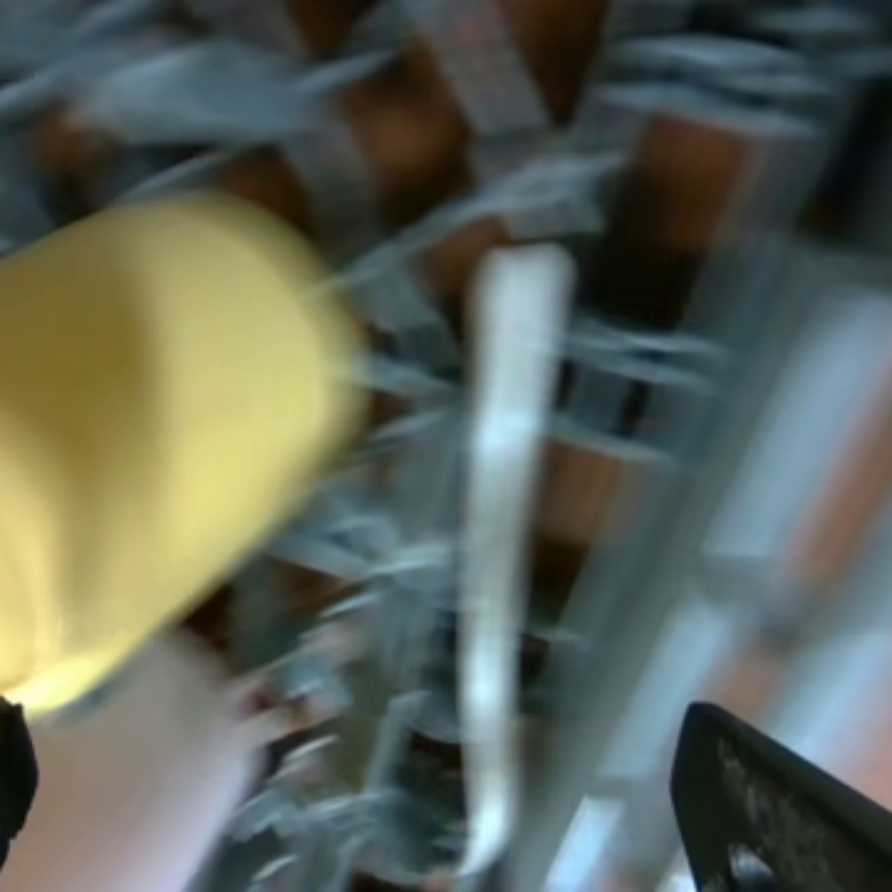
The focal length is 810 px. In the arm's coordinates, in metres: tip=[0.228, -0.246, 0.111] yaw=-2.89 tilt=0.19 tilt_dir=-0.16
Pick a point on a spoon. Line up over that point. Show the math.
Spoon: pixel (514, 496)
Spot straight below the gripper: (423, 433)
Gap right in the picture ≈ 0.023 m
Gap up in the picture ≈ -0.015 m
Picture right, in the arm's axes = (cos(yaw), sin(yaw)) = (cos(-2.89), sin(-2.89)) = (-0.969, -0.249)
Picture up, in the arm's axes = (-sin(yaw), cos(yaw)) = (0.249, -0.969)
Move = gap right × picture right + gap up × picture up = 0.023 × (-0.969, -0.249) + (-0.015) × (0.249, -0.969) = (-0.026, 0.009) m
Goal = tip + move = (0.228, -0.246) + (-0.026, 0.009) = (0.202, -0.237) m
Distance to move = √((-0.026)² + 0.009²) = 0.028 m
Lined up before moving (within 0.02 m)? 0.028 ≥ 0.02, so no
